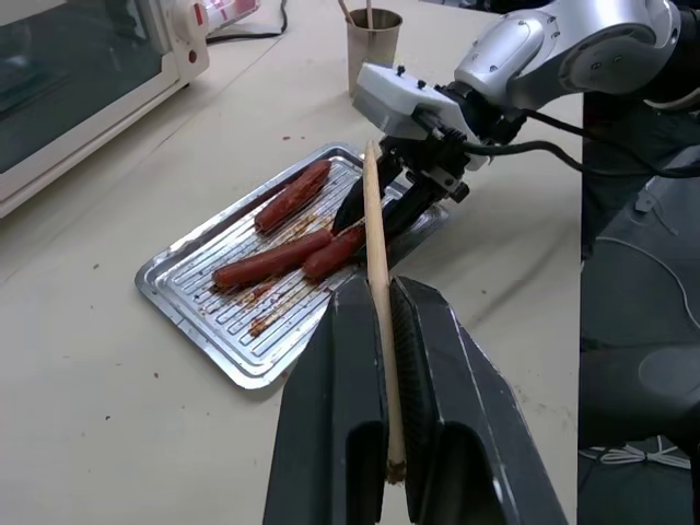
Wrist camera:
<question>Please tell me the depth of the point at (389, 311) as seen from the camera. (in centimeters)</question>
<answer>Approx. 9.4 centimeters.</answer>
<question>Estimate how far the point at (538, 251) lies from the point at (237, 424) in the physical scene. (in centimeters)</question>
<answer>Approx. 25.6 centimeters.</answer>
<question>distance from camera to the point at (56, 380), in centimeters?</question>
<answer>Approx. 26.4 centimeters.</answer>
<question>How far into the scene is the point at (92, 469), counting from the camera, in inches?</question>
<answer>Approx. 9.0 inches.</answer>
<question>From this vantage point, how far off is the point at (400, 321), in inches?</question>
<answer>Approx. 3.3 inches.</answer>
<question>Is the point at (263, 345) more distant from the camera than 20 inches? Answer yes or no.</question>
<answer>No.</answer>
